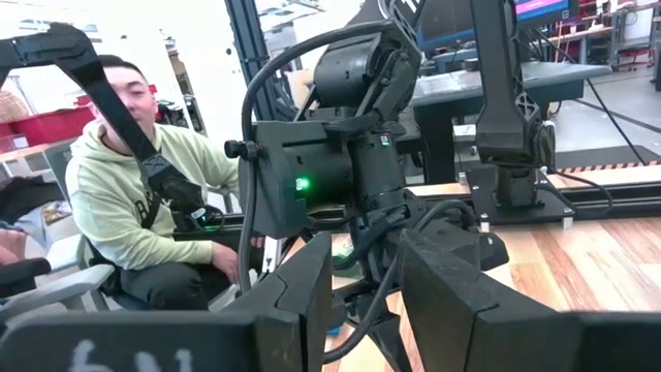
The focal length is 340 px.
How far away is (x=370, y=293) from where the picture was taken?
0.268 meters

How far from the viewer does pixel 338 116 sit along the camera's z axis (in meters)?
0.274

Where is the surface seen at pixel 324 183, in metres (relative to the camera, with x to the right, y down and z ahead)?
(-0.007, -0.002, 0.240)

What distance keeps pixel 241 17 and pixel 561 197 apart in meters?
0.532

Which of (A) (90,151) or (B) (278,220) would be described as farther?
(A) (90,151)

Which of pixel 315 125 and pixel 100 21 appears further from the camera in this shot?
pixel 100 21

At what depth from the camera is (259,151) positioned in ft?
0.740

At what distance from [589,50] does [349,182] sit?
231.75 inches

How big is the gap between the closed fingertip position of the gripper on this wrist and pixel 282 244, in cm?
48.1

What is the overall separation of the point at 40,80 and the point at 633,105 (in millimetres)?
5398

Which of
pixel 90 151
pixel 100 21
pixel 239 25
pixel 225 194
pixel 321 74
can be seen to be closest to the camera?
pixel 321 74

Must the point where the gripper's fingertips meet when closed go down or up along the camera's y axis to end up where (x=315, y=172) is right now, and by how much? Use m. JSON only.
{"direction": "up", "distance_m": 0.029}

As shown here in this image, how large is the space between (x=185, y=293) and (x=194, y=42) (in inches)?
139.96

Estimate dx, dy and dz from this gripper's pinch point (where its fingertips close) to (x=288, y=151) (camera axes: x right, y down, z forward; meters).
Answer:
(-0.042, -0.043, 0.120)

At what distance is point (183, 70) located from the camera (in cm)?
390.0

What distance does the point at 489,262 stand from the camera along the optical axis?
28.8cm

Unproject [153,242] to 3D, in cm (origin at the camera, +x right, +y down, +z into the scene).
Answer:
(-54.0, 16.5, 98.3)

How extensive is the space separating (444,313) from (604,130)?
12.407 ft

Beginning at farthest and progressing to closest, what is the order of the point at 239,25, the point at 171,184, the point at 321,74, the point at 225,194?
the point at 225,194, the point at 171,184, the point at 239,25, the point at 321,74

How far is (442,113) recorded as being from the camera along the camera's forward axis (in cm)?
83.6

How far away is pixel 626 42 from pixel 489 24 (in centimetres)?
565.1

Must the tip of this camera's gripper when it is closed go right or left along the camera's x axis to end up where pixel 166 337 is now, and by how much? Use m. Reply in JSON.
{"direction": "left", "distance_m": 0.028}

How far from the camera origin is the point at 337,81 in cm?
27.3

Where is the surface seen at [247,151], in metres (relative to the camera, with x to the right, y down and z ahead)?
(-0.059, -0.024, 0.225)

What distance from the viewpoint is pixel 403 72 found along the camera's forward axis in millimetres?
270

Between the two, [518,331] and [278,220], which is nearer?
[518,331]

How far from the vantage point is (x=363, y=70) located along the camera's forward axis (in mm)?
258
